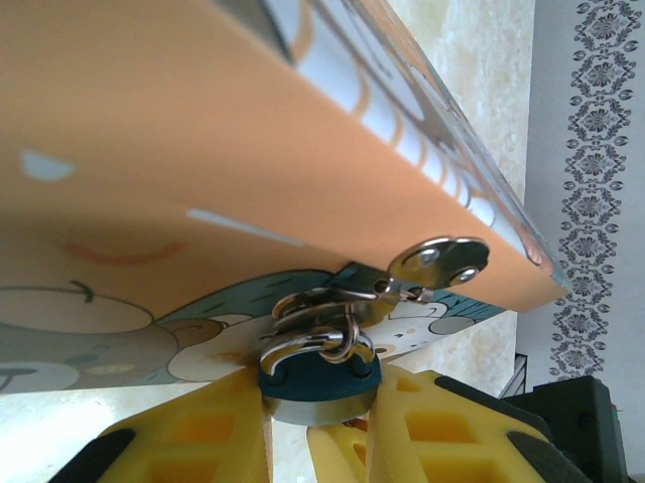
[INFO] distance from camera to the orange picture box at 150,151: 35 millimeters.
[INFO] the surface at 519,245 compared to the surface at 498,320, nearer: The surface at 519,245.
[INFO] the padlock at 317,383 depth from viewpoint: 77 millimeters.
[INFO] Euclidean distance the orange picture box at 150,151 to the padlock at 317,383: 57 millimeters.
